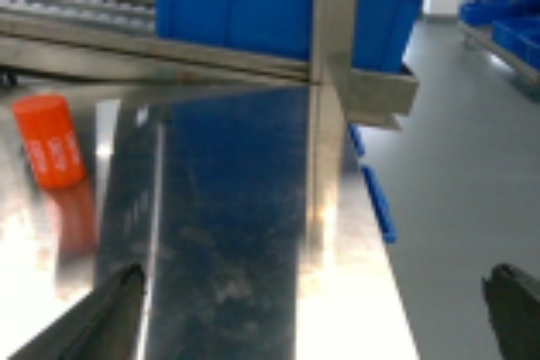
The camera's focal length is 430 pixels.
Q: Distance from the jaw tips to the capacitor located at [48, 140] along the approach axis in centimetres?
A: 28.7 centimetres
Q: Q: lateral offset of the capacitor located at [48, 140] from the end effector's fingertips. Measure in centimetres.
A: 22.8 centimetres left
